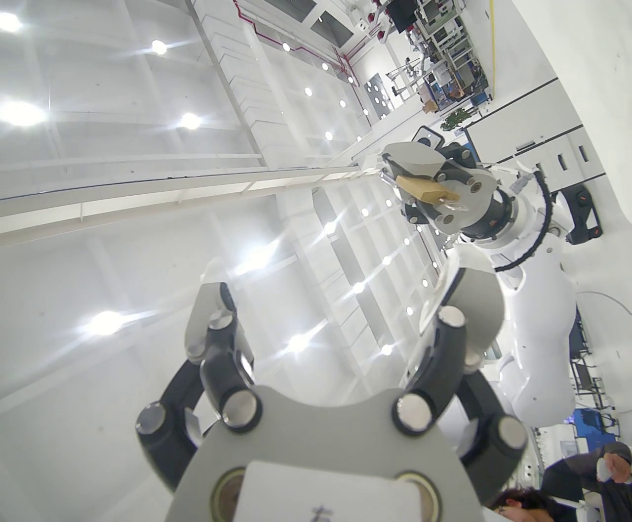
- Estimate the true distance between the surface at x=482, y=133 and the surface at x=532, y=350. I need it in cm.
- 230.8 cm
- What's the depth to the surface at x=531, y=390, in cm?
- 38.0 cm
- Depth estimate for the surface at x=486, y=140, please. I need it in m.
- 2.066 m
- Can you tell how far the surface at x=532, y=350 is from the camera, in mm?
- 368 mm
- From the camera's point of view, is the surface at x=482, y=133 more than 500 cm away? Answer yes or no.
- No
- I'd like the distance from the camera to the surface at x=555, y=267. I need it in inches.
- 12.6 in
